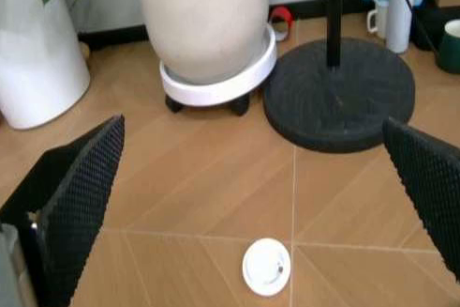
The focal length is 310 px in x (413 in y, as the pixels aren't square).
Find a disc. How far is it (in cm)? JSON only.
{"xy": [267, 267], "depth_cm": 60.8}
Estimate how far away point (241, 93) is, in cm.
89.3
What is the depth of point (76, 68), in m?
1.21
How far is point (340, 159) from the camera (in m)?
0.75
